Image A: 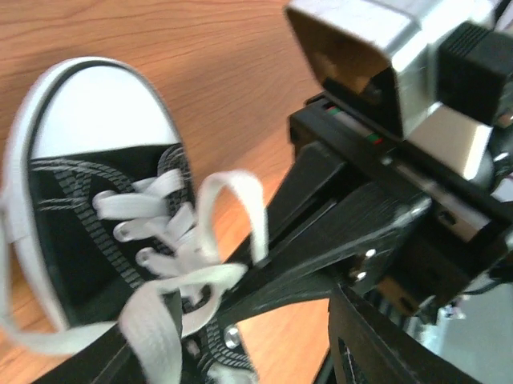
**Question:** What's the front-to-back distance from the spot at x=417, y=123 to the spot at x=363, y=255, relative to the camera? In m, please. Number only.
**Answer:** 0.032

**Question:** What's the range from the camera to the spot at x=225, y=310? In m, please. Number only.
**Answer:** 0.116

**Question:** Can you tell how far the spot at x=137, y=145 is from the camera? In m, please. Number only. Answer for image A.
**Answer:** 0.158

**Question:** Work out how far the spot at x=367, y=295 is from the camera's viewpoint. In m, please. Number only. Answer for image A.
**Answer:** 0.336

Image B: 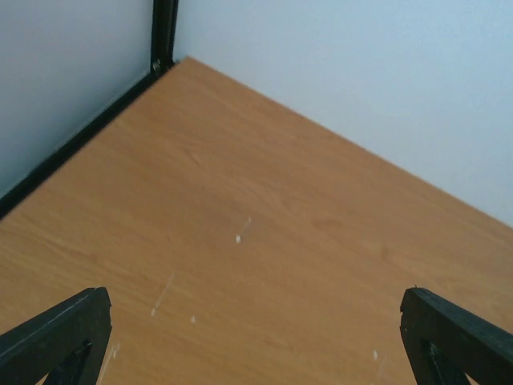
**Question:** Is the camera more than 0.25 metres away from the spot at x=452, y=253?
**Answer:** Yes.

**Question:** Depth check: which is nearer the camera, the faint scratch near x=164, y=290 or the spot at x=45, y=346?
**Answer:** spot at x=45, y=346

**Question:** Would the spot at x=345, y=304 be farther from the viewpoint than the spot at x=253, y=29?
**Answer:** No.

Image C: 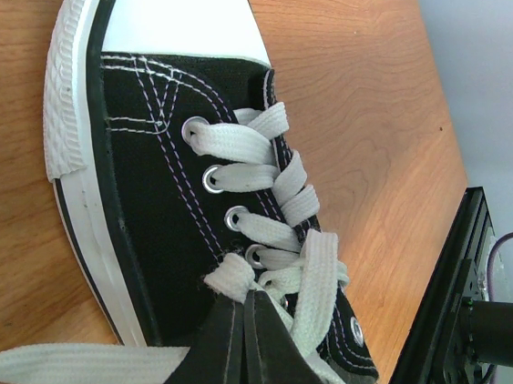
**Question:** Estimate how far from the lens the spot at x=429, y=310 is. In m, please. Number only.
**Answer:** 0.364

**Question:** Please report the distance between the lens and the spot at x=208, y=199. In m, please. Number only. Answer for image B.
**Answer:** 0.403

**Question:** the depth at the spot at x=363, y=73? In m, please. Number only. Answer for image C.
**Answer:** 0.320

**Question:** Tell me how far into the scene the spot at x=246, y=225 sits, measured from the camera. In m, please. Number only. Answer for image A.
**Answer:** 0.246

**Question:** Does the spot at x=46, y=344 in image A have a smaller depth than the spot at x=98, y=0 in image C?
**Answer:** No.

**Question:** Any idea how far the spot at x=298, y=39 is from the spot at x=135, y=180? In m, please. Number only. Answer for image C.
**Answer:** 0.186

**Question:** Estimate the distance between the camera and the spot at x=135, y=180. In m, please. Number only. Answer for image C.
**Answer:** 0.103

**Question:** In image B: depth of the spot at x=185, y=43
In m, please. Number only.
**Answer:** 0.551

